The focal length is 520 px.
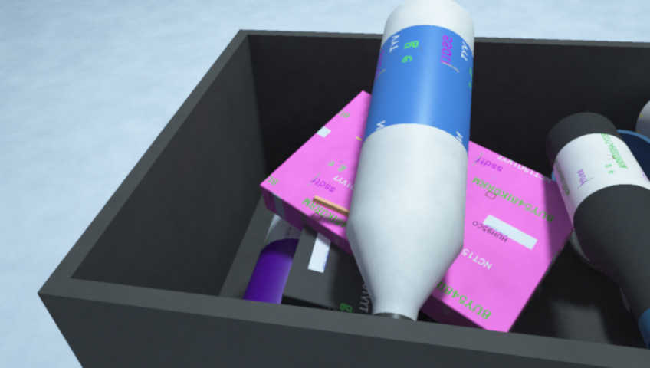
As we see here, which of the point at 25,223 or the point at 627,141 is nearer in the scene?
the point at 627,141

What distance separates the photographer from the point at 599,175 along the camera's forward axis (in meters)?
0.381

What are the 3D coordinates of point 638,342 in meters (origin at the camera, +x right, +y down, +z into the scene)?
(0.310, 0.156, 0.512)

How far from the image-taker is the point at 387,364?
292mm

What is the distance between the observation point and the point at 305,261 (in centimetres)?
44.5

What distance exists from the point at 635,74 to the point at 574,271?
22.3 centimetres

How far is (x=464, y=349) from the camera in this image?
0.271 meters

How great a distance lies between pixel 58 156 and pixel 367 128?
0.596m

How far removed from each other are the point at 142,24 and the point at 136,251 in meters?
0.979

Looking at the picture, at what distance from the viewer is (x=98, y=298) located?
1.006ft

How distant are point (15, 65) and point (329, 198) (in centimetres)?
92.8

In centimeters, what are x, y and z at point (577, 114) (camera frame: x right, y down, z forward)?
(22.3, -6.1, 45.8)

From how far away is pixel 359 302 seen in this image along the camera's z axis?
16.57 inches

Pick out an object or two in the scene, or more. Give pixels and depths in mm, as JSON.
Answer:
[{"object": "bottle", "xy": [414, 157], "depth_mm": 378}]

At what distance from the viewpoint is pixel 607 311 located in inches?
21.31

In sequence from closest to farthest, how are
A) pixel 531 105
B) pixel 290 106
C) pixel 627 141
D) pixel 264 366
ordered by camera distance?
pixel 264 366, pixel 627 141, pixel 531 105, pixel 290 106

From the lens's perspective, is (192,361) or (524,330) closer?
(192,361)

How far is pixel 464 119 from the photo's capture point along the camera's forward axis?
420 millimetres
